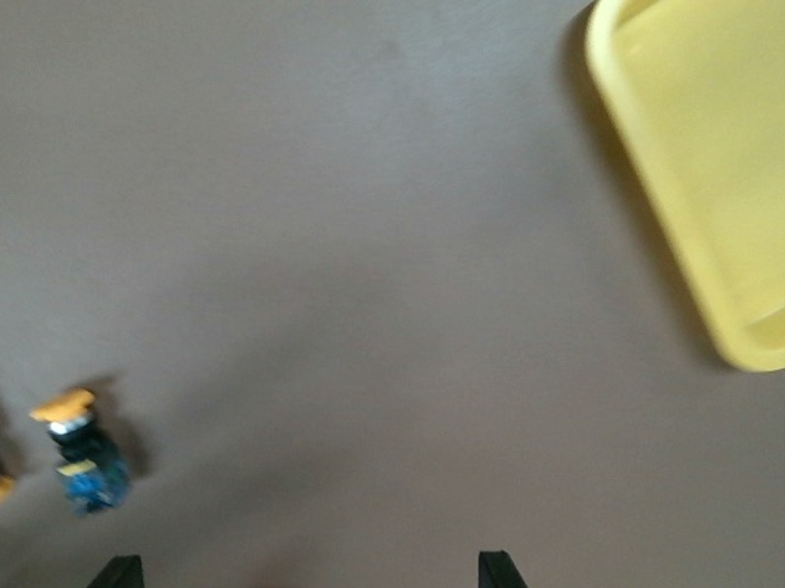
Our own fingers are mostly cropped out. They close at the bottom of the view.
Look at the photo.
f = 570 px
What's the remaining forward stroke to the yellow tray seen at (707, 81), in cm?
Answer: Something like 20.4 cm.
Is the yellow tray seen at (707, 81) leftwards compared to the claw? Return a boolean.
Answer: false
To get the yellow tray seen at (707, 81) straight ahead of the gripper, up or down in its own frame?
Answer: Shift up.
